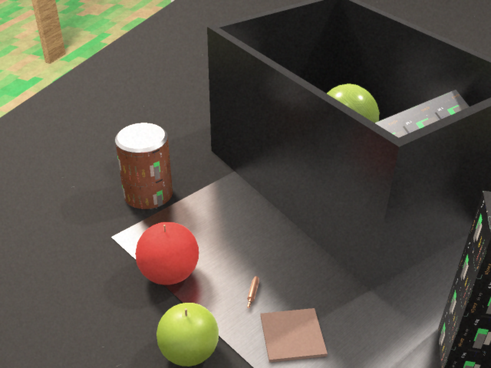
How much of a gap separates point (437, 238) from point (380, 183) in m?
0.180

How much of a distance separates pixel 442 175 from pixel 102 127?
0.611 metres

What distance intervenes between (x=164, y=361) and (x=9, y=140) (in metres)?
0.550

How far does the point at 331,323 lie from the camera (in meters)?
0.702

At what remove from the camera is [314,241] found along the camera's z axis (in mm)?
815

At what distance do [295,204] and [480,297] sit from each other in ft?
1.024

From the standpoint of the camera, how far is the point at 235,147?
0.913 m

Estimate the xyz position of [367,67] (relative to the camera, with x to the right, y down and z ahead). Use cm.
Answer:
(20.2, -19.3, 96.3)

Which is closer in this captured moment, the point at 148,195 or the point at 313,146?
the point at 313,146

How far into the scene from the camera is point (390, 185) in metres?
0.642

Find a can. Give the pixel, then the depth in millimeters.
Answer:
[144, 165], 817 millimeters

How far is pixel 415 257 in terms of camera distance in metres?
0.773

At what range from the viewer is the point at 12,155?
0.979 m

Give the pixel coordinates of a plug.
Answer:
[252,290]

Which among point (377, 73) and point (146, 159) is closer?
point (146, 159)

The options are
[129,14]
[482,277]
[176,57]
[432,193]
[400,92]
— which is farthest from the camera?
[129,14]

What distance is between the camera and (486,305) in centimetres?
57.0

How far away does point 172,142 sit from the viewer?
3.327 feet

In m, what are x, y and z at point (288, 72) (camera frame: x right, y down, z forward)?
(0.054, -0.142, 0.742)
